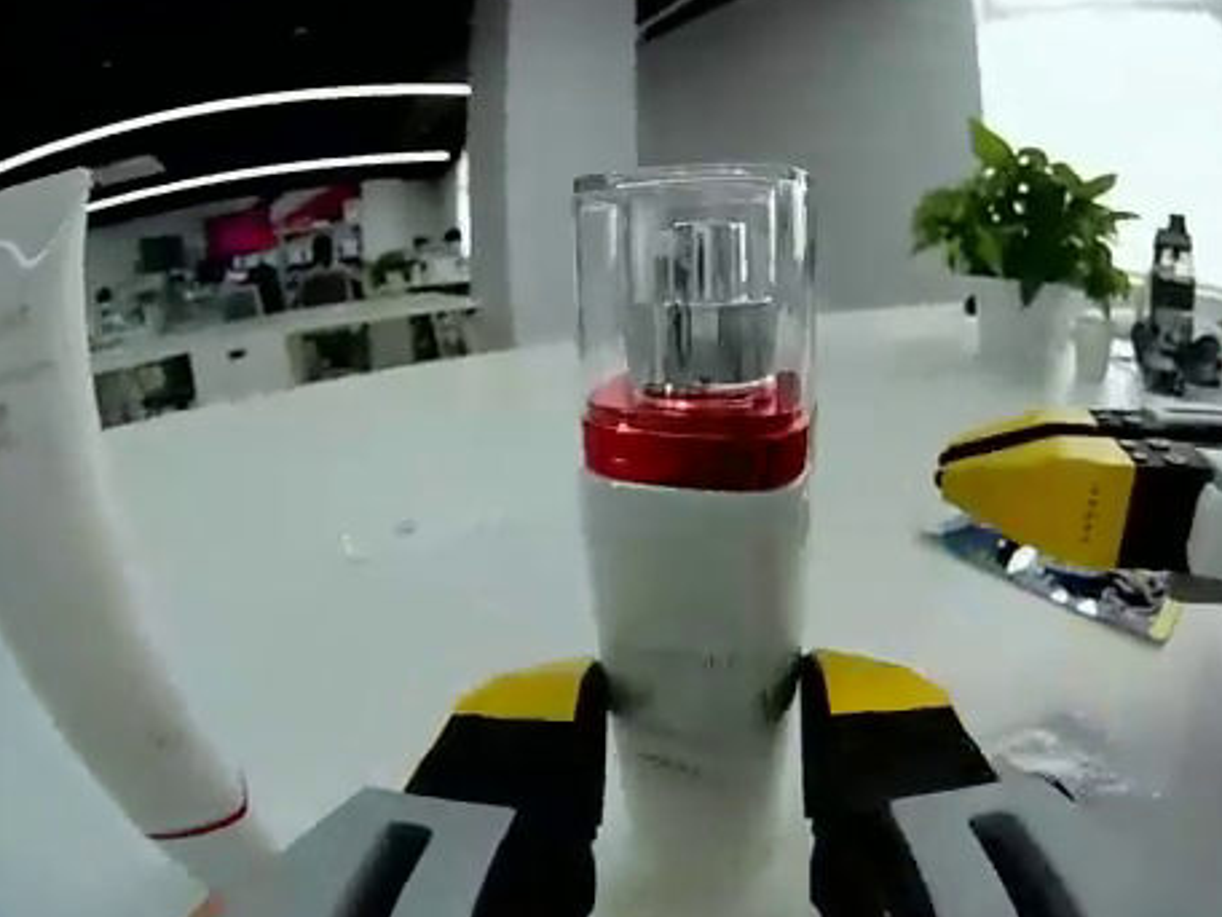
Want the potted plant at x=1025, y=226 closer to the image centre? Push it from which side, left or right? right
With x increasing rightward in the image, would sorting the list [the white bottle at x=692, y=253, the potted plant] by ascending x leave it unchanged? yes
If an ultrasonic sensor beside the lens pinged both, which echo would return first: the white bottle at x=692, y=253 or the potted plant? the white bottle
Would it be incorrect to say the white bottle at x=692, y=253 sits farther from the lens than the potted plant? yes
